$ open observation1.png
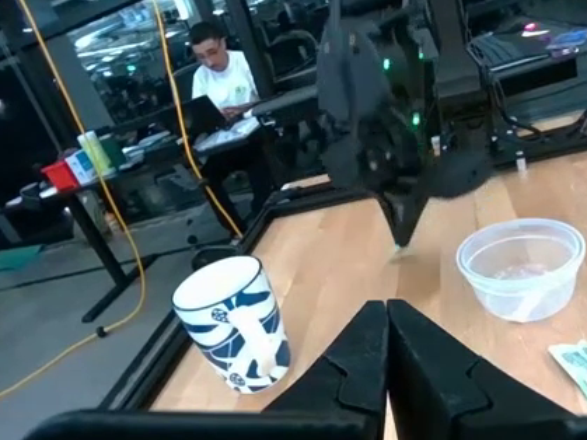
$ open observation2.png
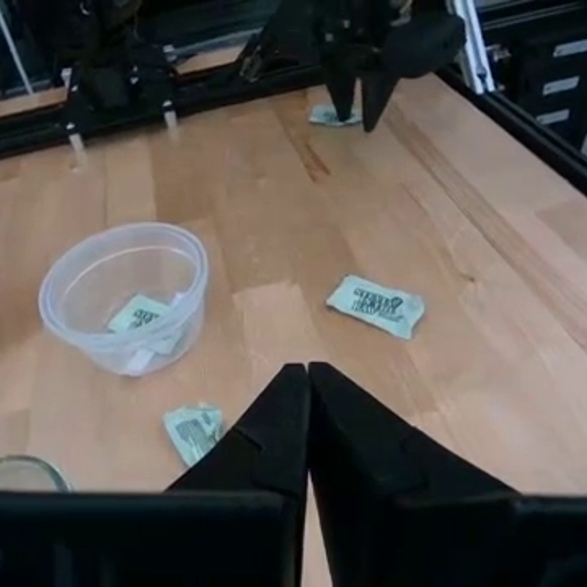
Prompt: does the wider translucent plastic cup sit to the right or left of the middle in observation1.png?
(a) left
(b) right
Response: b

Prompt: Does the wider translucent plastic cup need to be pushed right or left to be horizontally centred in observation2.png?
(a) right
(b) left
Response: a

